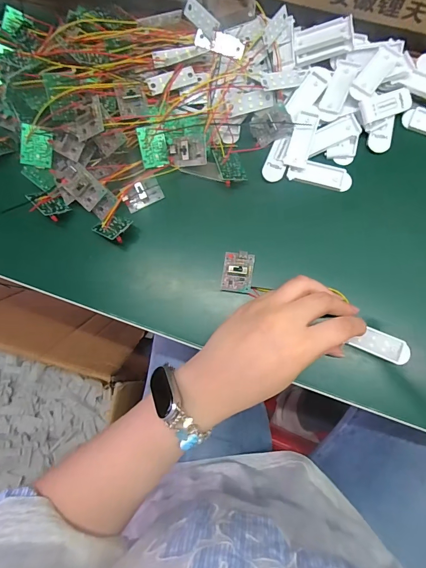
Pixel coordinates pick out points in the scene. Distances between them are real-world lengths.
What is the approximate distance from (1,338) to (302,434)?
56.8cm

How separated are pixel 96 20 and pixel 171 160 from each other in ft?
0.517

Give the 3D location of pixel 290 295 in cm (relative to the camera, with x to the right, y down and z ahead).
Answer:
(6.0, 0.9, 26.5)

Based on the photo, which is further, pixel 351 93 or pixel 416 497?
pixel 416 497

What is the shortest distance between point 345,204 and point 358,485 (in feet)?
1.118

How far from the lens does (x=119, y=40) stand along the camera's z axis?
310 millimetres

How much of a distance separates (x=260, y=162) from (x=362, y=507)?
415mm

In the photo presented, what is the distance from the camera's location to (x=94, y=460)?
273 mm

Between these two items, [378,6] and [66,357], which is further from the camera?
[66,357]

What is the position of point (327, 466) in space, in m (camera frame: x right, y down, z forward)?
(0.151, 0.240, 0.457)

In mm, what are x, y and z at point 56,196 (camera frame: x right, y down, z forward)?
(-145, -81, 319)

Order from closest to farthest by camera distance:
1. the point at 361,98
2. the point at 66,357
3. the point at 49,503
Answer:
the point at 49,503 < the point at 361,98 < the point at 66,357

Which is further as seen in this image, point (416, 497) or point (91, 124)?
point (416, 497)

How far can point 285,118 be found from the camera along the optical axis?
0.307 m

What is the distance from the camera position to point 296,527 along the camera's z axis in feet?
0.956

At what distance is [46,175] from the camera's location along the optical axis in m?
0.319

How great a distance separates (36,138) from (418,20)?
34.6 centimetres

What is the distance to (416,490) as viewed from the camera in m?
0.386

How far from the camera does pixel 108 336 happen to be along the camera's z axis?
61.0 cm

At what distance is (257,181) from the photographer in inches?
12.52

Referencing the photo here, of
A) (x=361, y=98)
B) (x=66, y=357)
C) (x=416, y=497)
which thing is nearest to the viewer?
(x=361, y=98)

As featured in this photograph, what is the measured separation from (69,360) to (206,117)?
16.03 inches

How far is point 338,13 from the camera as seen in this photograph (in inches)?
12.03
